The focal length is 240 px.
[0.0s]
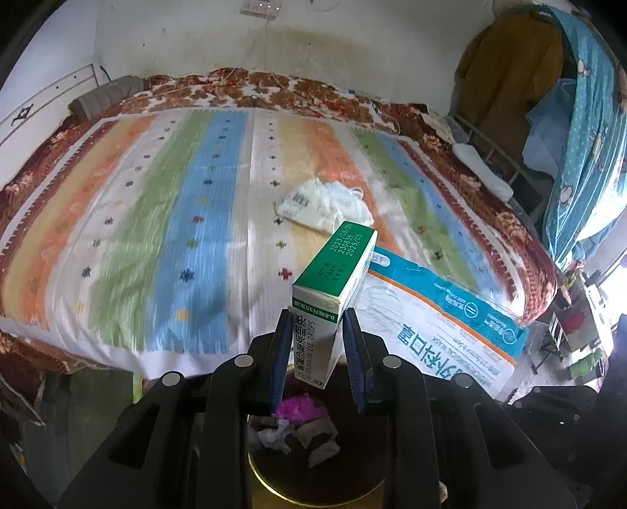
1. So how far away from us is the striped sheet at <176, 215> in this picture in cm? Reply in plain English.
37.0 cm.
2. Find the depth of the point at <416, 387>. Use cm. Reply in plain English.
6.5 cm, roughly.
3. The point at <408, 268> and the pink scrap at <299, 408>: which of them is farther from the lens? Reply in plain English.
The farther one is the pink scrap at <299, 408>.
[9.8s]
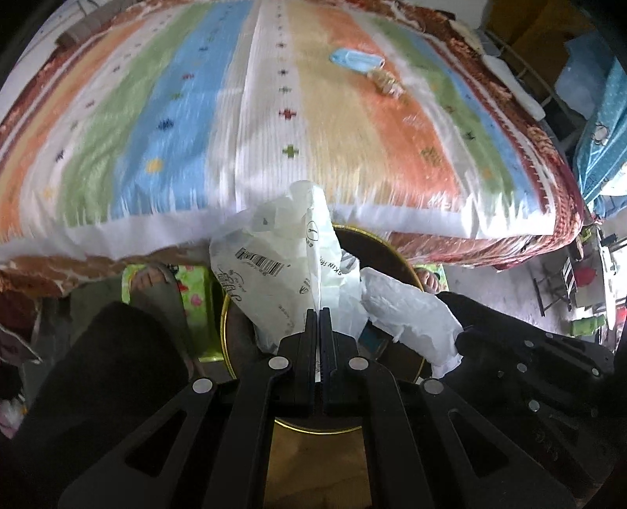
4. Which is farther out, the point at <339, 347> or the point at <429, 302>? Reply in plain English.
That would be the point at <429, 302>.
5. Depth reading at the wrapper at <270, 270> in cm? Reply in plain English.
Depth: 14.3 cm.
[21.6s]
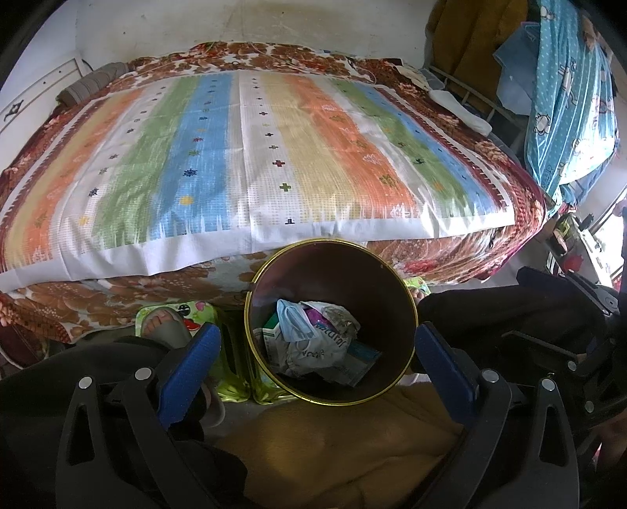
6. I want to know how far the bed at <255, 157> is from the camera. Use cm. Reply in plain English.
The bed at <255, 157> sits about 36.9 cm away.
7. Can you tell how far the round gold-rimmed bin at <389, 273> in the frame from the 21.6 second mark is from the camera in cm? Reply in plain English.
It's about 37.2 cm away.
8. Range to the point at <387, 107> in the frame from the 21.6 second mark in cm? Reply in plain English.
The point at <387, 107> in the frame from the 21.6 second mark sits about 73.0 cm away.
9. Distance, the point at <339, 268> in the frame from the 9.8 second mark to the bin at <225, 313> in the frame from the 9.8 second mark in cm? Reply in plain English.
13.7 cm
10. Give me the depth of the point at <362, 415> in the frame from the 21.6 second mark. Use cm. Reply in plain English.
It's roughly 30.5 cm from the lens.
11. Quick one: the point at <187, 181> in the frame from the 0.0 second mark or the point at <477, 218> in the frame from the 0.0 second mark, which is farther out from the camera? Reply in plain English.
the point at <477, 218> in the frame from the 0.0 second mark
